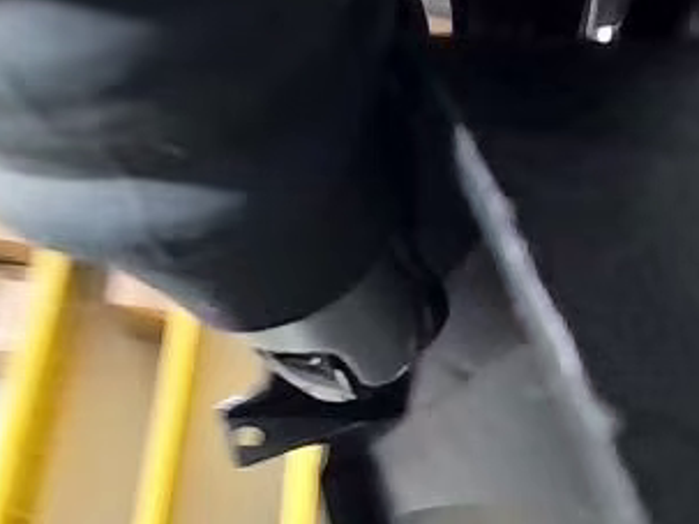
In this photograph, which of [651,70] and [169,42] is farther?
[651,70]

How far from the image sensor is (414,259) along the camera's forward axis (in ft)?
0.284

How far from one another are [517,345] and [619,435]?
0.135 feet

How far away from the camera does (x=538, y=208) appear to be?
5.9 centimetres

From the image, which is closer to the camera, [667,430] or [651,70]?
[667,430]

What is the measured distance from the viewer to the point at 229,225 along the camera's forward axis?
6.9 cm

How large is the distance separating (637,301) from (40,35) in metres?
0.050

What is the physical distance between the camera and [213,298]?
79mm

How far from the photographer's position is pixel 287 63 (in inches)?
2.36

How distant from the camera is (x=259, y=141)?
0.064 meters

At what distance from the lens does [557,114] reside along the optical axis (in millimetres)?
69

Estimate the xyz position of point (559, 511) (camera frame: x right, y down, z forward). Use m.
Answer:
(0.028, 0.033, 0.092)

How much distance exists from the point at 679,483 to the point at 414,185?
0.142 feet

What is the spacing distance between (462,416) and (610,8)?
66 millimetres

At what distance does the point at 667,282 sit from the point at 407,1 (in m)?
0.043

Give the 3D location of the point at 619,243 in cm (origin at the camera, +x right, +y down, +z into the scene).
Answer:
(2.3, -0.2, 5.7)

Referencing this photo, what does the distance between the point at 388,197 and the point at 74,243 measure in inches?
1.25

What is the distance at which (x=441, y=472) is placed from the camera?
12.7cm

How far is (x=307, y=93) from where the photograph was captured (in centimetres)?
6.3

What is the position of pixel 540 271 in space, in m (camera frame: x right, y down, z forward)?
(0.015, 0.001, 0.054)
